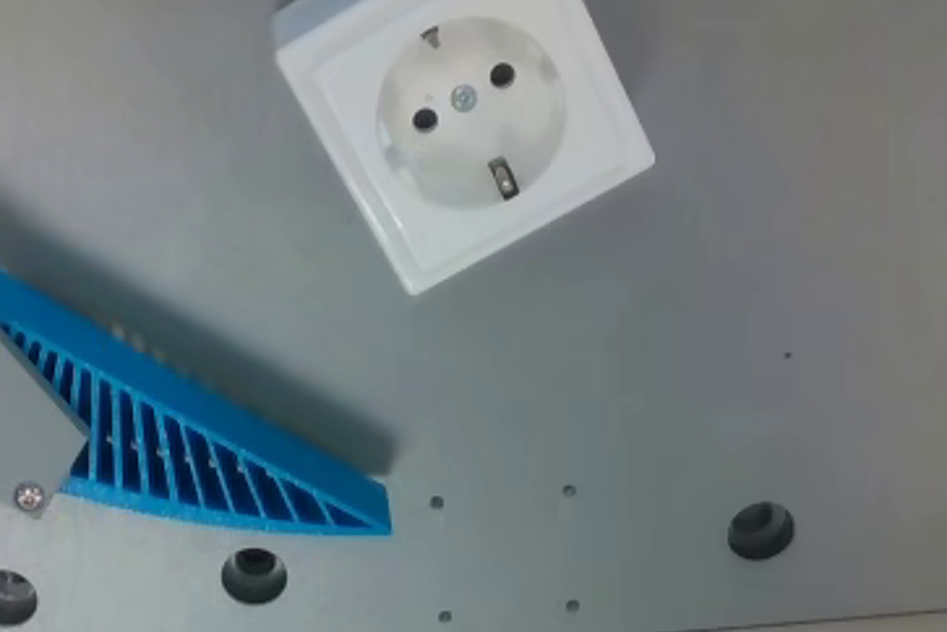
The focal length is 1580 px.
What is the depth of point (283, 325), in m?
0.405
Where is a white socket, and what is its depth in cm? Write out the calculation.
Position in the image: (450, 69)
Opposite edges: (331, 155), (588, 16)
Apparent size = sqrt((588 - 331)^2 + (155 - 16)^2) = 292 px
Actual size ≈ 5.9 cm
Distance from the camera = focal length * actual size / apparent size = 1580 * 5.9 / 292 = 31.9 cm
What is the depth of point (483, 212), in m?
0.343
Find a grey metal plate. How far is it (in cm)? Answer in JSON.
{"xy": [872, 299], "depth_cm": 40.6}
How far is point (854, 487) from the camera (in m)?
0.431
